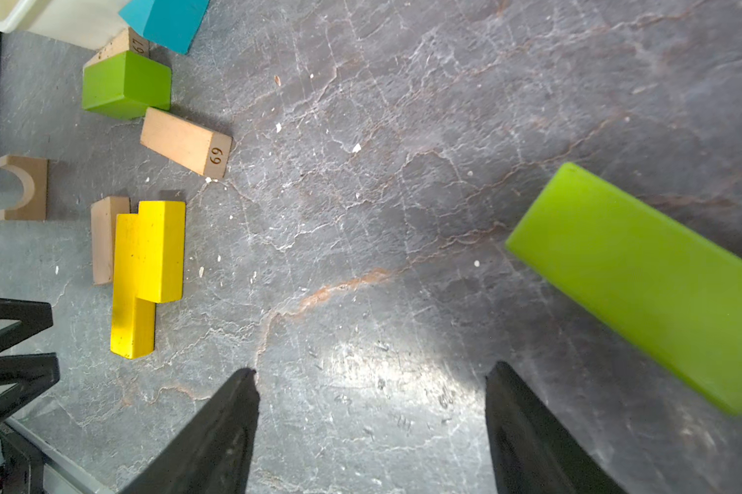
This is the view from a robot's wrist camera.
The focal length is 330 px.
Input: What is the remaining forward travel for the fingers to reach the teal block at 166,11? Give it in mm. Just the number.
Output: 170
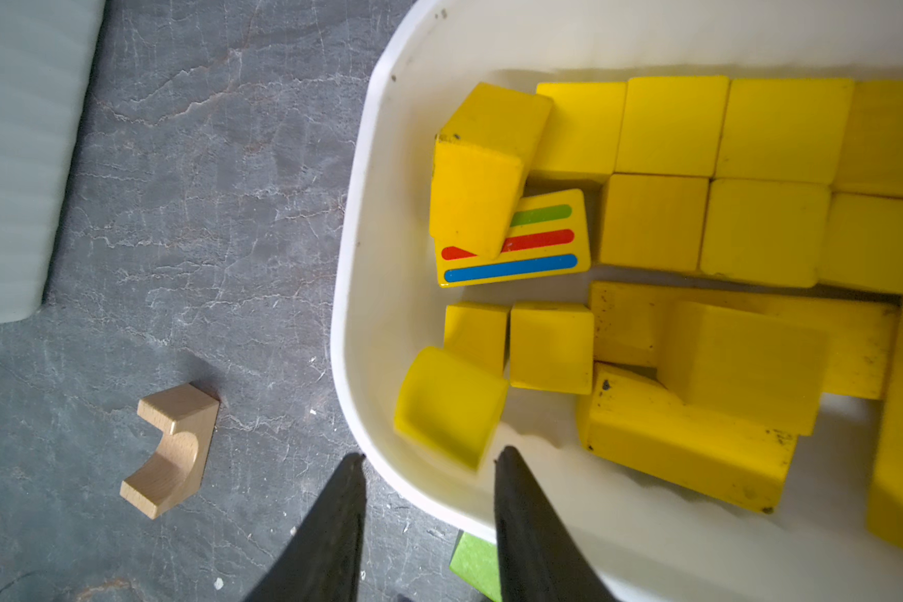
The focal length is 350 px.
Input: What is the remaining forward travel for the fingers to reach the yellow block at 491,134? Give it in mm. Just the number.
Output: 57
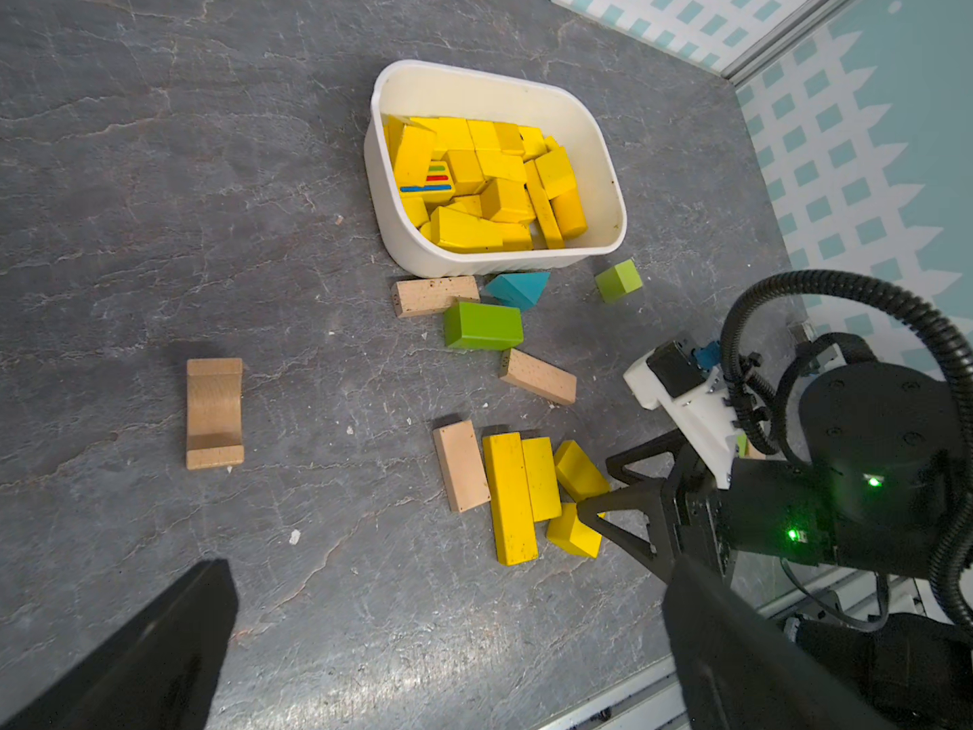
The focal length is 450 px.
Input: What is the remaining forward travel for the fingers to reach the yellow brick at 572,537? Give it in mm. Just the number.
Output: 185
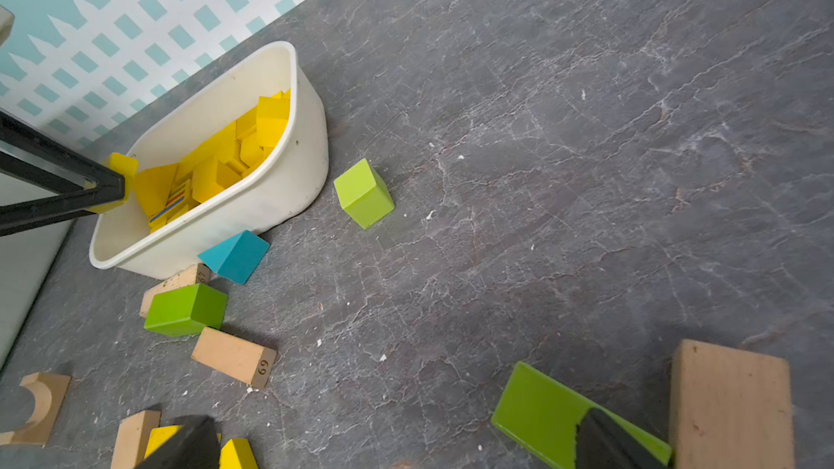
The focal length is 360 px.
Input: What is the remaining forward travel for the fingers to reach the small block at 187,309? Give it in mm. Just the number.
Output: 171
